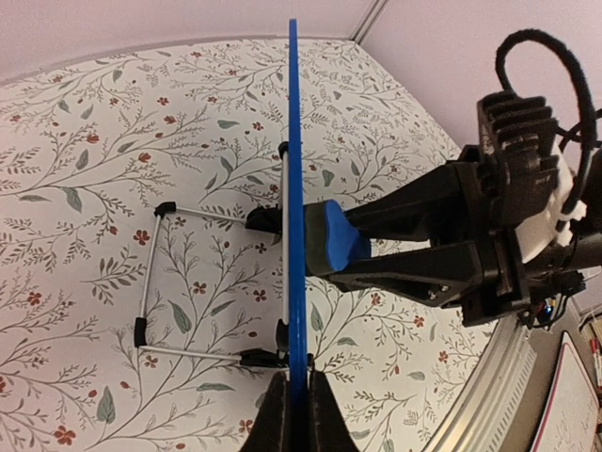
In the real scene, the whiteboard at 295,169 and point 487,206 are separated by 10.6 cm, point to point.
The distance of point 277,255 from point 308,167 is about 15.0 cm.
Point 308,167 has a depth from the camera of 44.6 cm.
Weighing the whiteboard at 295,169 against point 572,179 for camera distance, the nearer is point 572,179.
From point 493,318 to point 149,22 it is 60.1 cm.
